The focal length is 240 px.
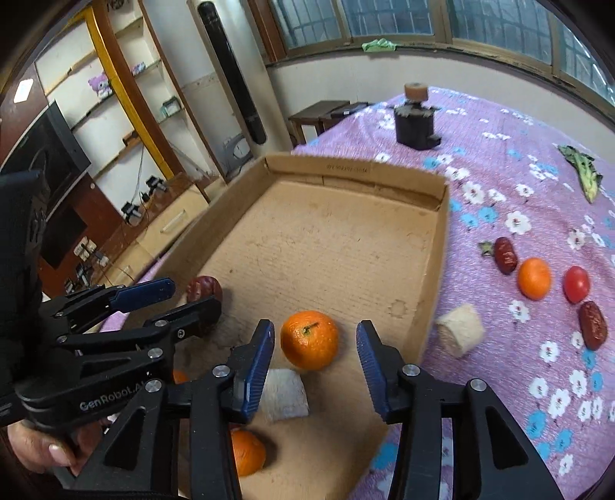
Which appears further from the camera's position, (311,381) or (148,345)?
(311,381)

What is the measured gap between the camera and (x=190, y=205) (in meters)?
1.480

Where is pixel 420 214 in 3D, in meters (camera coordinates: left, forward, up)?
(-0.101, 0.203, 0.048)

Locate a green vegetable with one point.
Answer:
[583, 177]

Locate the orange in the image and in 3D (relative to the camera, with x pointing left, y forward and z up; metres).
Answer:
(309,339), at (0.002, 0.127, -0.041)

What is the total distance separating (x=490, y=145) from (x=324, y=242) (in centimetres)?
31.5

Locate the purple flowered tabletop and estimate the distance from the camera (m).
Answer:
[500,146], 0.249 m

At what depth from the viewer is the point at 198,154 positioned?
1692 millimetres

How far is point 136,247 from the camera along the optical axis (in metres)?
1.285

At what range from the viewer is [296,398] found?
0.378 feet

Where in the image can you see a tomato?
(575, 284)

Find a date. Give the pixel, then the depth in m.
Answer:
(504,255), 0.143 m

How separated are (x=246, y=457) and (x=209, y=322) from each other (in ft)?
0.285

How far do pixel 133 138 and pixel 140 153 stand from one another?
149mm

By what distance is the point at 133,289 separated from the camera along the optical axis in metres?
0.141

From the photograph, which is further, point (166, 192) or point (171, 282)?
point (166, 192)

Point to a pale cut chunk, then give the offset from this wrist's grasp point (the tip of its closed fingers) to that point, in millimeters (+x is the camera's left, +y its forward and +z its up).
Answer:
(283,395), offset (17, -15, -34)

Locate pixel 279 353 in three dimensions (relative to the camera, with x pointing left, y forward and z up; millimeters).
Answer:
(24, 155, -61)

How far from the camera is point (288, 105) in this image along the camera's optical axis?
1674 mm

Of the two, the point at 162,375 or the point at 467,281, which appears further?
the point at 467,281

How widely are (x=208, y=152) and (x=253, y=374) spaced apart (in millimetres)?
2004

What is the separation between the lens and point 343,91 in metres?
1.266

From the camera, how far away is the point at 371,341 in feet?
0.322
